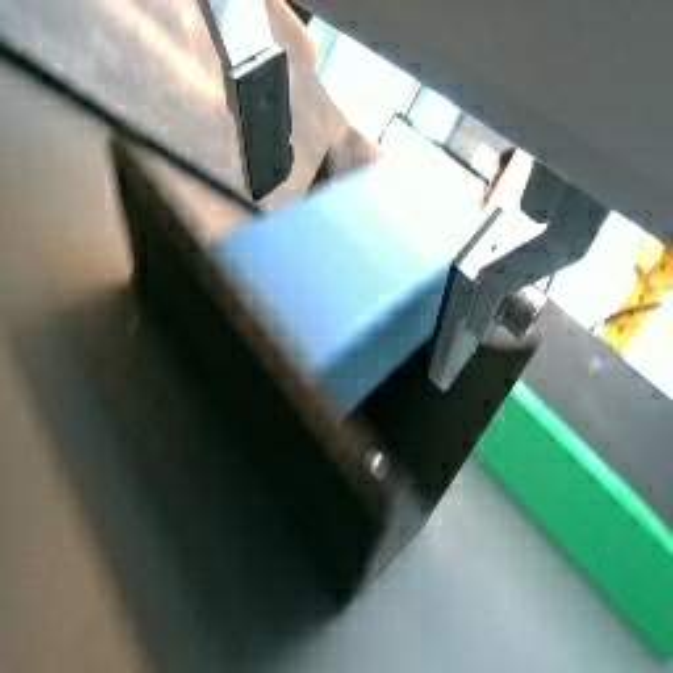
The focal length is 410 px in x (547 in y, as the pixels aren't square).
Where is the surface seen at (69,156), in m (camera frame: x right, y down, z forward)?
(-0.129, -0.067, 0.202)

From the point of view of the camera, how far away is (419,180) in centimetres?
16.4

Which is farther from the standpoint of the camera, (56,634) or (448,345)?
(448,345)

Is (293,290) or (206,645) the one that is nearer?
(206,645)

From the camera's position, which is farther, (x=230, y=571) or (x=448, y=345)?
(x=448, y=345)

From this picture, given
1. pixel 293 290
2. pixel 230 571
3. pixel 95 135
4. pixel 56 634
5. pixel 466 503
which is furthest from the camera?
pixel 95 135

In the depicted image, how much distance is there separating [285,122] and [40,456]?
0.378 feet

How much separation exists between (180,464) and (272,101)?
98 mm

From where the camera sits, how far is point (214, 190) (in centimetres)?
37.3

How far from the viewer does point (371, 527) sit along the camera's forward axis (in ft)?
0.28

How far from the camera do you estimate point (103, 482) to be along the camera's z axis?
0.09 meters

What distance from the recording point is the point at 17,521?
70 mm

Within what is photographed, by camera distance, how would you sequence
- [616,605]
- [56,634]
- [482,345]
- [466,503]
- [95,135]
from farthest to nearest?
[616,605] > [95,135] > [466,503] > [482,345] > [56,634]

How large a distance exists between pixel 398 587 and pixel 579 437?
0.48m

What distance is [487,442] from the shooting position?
0.32m

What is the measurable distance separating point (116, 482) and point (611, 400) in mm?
582

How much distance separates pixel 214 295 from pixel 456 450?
0.365 feet

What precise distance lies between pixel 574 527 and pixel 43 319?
333mm

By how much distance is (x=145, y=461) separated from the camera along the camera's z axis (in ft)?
0.32

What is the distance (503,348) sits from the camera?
0.528ft

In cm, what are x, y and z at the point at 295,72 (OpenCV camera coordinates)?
(-4.5, -26.9, 55.4)

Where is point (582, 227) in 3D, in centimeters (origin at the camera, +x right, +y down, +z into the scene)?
(5.2, -1.7, 8.3)

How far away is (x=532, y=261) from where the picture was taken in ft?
0.31
